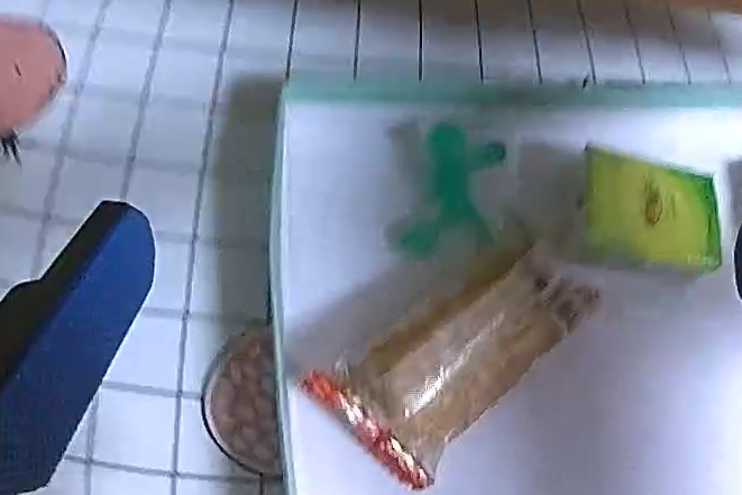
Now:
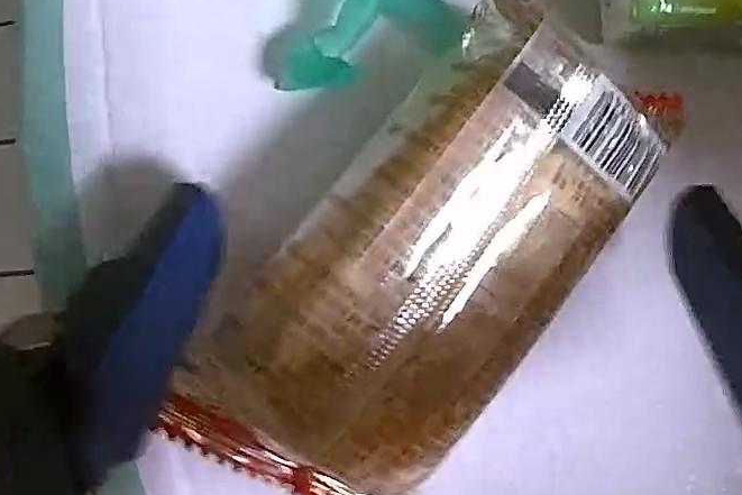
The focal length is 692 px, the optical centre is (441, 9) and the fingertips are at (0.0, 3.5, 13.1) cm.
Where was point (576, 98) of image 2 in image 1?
[547, 281]
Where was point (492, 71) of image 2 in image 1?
[514, 261]
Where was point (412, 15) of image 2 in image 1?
[470, 228]
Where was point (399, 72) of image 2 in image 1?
[458, 256]
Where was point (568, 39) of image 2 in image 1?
[549, 253]
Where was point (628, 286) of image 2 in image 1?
[551, 385]
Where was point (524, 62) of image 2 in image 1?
[524, 260]
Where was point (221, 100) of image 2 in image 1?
[363, 250]
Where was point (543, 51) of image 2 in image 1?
[535, 256]
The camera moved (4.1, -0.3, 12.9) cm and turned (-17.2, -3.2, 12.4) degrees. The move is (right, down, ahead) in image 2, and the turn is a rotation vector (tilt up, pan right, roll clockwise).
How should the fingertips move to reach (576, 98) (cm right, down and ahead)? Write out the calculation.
In image 1: (547, 281)
Lens distortion: too large to triangulate
Estimated depth ≈ 11.5 cm
Right of the camera = (x - centre x) · depth / focal length = (576 - 441) · 11.5 / 692 = 2.2 cm
Down from the camera = (y - centre y) · depth / focal length = (98 - 9) · 11.5 / 692 = 1.5 cm
Offset = (right, down, depth) - fingertips = (2.2, 1.5, 11.5) - (0.0, 3.5, 13.1) = (2.2, -2.0, -1.6) cm
Between the fingers? no
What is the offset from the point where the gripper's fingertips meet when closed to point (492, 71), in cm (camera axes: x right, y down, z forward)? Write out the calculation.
In image 1: (514, 261)
Lens distortion: too large to triangulate
Estimated depth ≈ 11.5 cm
Right of the camera = (x - centre x) · depth / focal length = (492 - 441) · 11.5 / 692 = 0.8 cm
Down from the camera = (y - centre y) · depth / focal length = (71 - 9) · 11.5 / 692 = 1.0 cm
Offset = (right, down, depth) - fingertips = (0.8, 1.0, 11.5) - (0.0, 3.5, 13.1) = (0.8, -2.5, -1.6) cm
Between the fingers? no
